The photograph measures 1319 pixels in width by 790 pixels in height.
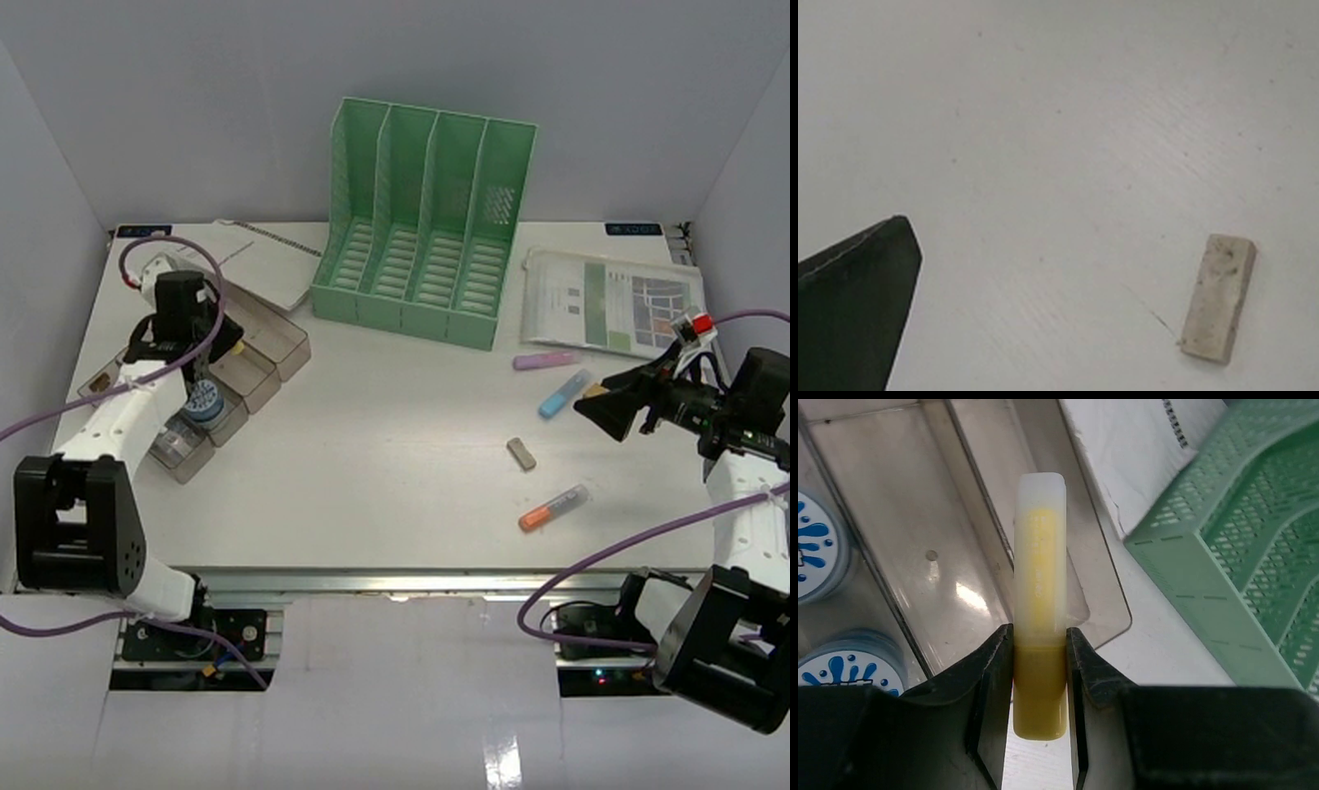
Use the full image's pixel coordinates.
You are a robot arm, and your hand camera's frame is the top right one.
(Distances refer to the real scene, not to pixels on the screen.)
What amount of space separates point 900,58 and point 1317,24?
0.283 metres

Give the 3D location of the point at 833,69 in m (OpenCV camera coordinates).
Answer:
(-0.158, -0.090, 0.551)

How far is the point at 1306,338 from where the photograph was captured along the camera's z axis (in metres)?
0.305

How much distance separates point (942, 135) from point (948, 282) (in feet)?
0.319

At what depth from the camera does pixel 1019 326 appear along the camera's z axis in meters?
0.383

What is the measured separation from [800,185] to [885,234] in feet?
1.318

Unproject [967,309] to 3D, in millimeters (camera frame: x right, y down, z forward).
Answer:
(-46, 59, 404)

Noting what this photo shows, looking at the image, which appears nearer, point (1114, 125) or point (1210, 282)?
point (1210, 282)

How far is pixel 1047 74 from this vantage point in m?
0.441

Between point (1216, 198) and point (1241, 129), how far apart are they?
37mm

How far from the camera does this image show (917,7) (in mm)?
532

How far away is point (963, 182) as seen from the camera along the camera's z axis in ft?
1.449

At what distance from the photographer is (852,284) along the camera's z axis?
125 mm

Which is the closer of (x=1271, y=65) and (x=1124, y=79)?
(x=1271, y=65)

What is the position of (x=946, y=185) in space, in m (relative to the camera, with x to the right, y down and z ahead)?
(-0.064, -0.007, 0.448)

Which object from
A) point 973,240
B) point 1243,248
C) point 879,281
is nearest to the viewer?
point 879,281

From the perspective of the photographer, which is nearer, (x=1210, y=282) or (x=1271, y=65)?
(x=1210, y=282)

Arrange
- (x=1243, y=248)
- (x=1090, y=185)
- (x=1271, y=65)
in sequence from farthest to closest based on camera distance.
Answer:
(x=1090, y=185) → (x=1271, y=65) → (x=1243, y=248)

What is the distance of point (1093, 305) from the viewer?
1.197ft

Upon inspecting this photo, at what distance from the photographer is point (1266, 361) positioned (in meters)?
0.310

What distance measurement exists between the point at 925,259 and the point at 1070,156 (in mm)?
102

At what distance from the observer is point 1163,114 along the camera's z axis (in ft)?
1.270

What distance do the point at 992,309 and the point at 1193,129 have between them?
13.8 centimetres
